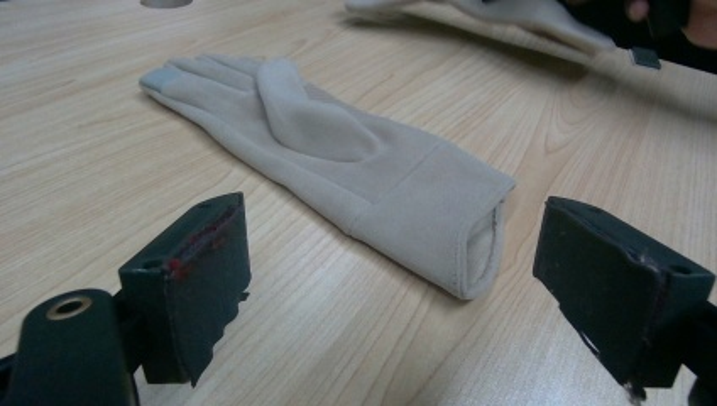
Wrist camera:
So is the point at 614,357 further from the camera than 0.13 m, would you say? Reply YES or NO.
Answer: NO
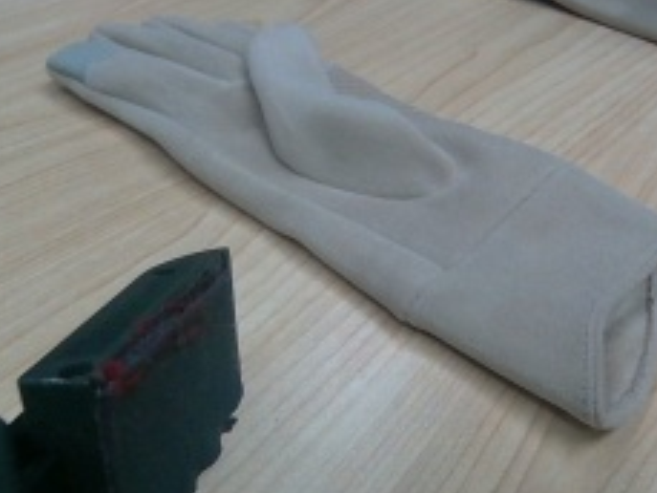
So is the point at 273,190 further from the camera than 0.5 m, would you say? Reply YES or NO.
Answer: NO
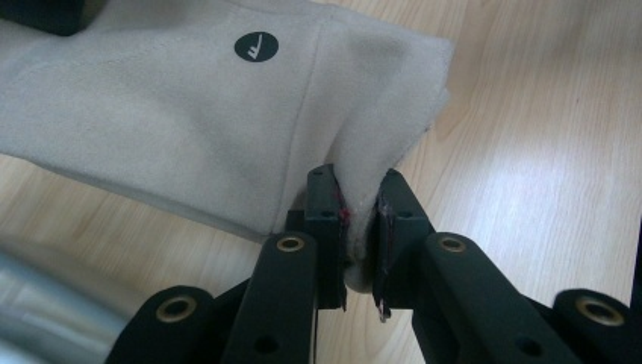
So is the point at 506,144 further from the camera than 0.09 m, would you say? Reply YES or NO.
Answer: YES
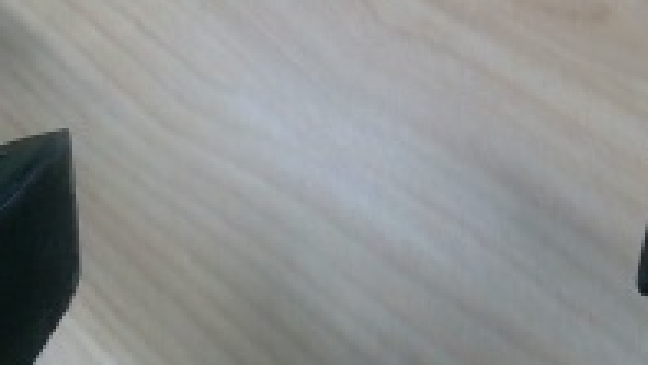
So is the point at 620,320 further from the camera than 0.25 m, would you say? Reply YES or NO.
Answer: NO
